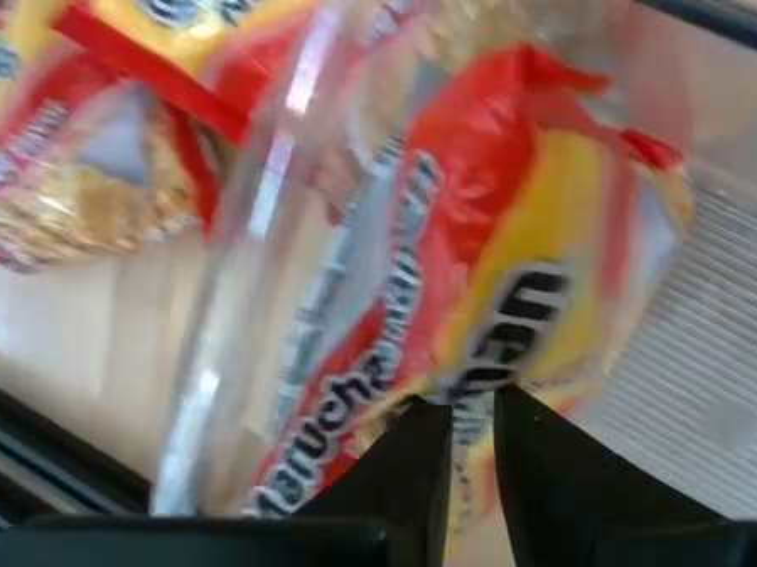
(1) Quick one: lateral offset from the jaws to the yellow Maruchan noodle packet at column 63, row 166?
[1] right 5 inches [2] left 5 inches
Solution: 2
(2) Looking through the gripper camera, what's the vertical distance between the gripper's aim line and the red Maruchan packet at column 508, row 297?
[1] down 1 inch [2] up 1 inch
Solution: 2
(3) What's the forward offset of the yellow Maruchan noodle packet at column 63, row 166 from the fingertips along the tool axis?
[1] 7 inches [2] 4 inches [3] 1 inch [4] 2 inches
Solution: 2
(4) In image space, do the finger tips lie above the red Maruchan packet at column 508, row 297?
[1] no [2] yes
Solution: 1
